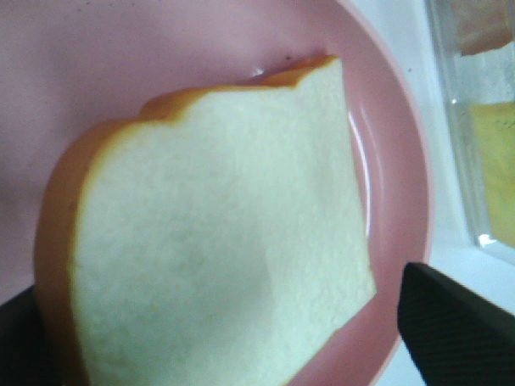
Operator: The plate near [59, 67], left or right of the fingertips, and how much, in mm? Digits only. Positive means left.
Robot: +61
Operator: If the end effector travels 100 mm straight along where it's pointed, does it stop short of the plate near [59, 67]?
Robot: No.
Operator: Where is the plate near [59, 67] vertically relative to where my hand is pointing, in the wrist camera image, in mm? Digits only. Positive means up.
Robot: +59
